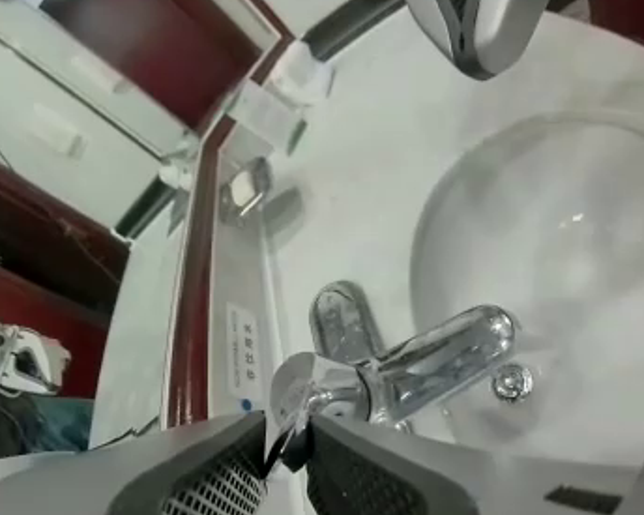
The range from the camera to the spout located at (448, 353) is 5.8 inches.
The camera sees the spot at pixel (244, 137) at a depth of 19.1 inches.
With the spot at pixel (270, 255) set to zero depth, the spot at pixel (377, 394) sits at -9.5 inches.
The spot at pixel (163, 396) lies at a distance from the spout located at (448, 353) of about 7.8 inches.
